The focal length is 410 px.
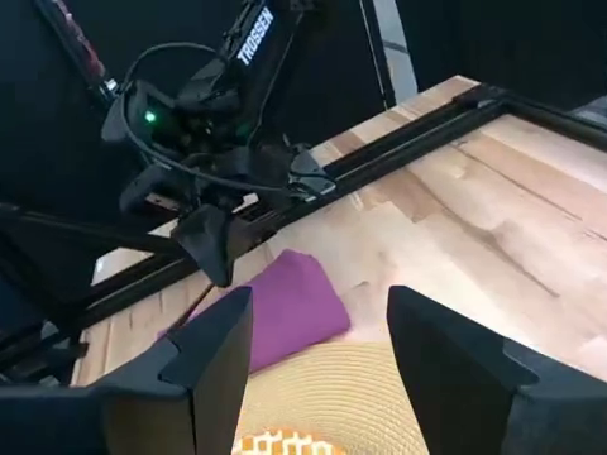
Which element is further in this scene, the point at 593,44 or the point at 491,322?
the point at 593,44

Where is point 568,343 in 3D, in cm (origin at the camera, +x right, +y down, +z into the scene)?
(21.8, 9.5, 34.8)

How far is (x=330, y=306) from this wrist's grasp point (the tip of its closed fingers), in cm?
34.6

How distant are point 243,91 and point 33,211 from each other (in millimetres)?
308

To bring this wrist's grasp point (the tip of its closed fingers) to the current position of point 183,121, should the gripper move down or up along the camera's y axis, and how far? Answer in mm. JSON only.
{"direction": "up", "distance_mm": 140}

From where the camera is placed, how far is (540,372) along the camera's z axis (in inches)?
2.50

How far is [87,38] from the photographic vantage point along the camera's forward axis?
1054 mm

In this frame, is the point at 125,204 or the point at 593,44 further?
the point at 593,44

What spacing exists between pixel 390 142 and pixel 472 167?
0.139 m

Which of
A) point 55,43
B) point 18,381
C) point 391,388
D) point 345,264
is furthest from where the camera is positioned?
point 55,43

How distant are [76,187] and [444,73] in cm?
132.0

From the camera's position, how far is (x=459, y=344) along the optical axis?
7.3 centimetres

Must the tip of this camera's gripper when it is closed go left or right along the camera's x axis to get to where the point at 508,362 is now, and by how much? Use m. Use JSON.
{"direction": "right", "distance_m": 0.029}

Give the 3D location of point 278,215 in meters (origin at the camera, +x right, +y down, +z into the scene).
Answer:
(-0.038, -0.018, 0.619)

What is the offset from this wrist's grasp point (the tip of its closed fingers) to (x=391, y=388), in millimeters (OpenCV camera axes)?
(73, 123, 256)

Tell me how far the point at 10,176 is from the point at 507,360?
1408mm

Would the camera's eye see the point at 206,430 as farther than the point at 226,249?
No

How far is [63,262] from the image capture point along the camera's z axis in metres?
0.598

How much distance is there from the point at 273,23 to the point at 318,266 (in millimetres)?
303

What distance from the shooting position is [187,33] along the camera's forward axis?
3.692ft

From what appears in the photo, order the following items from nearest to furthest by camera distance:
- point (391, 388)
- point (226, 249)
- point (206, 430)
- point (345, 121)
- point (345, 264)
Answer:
point (206, 430), point (391, 388), point (226, 249), point (345, 264), point (345, 121)

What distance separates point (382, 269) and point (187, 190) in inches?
9.33

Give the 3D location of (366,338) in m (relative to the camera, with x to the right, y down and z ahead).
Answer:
(0.063, 0.112, 0.419)

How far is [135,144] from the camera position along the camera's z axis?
1.346ft

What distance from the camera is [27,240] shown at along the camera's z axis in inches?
20.49

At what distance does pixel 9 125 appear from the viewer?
3.547ft

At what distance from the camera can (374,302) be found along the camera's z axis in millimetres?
450
